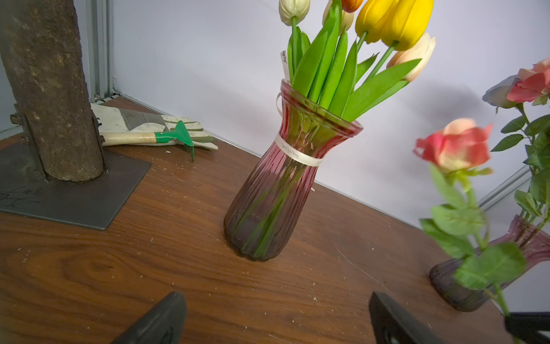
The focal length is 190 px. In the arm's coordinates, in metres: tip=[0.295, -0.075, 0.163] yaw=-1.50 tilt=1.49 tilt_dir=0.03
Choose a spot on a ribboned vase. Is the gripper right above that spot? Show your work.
Ribboned vase: at (276, 202)
Spot straight below the gripper: below the image
Gap right in the image ≈ 0.025 m
Gap up in the image ≈ 0.140 m
Image right, in the arm's axes = (cos(yaw), sin(yaw)) = (cos(-1.50), sin(-1.50)) = (0.071, -0.997)
Image up, in the arm's axes = (-sin(yaw), cos(yaw)) = (0.997, 0.071)
Move = gap right × image right + gap up × image up = 0.025 × (0.071, -0.997) + 0.140 × (0.997, 0.071) = (0.141, -0.015) m
Target = tip + move = (0.295, -0.075) + (0.141, -0.015) = (0.436, -0.090) m
Distance to move = √(0.141² + (-0.015)²) = 0.142 m
Lined up (within 0.02 m)? 0.142 ≥ 0.02, so no
